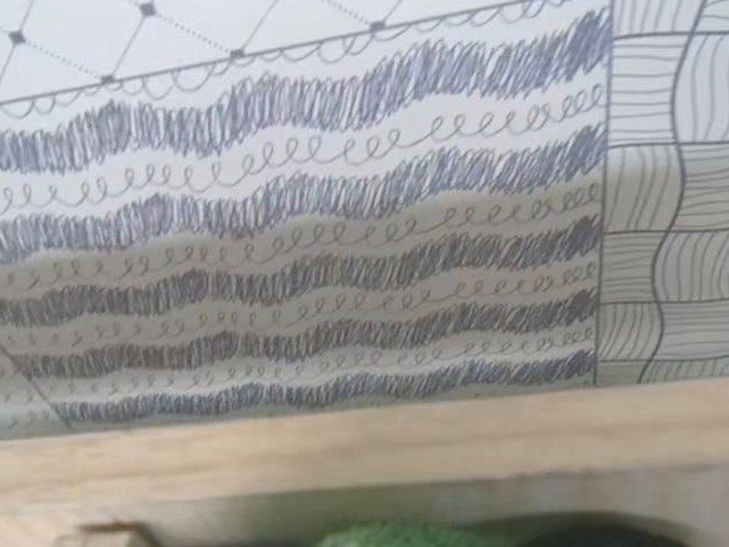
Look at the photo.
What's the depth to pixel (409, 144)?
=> The camera is 41.6 cm from pixel (409, 144).
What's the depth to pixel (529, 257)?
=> The camera is 46.3 cm from pixel (529, 257).
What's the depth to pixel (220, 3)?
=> The camera is 37.4 cm from pixel (220, 3).
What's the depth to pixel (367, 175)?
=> The camera is 42.8 cm from pixel (367, 175).
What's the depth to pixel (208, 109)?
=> The camera is 40.8 cm from pixel (208, 109).
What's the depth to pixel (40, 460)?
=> The camera is 11.7 cm from pixel (40, 460).
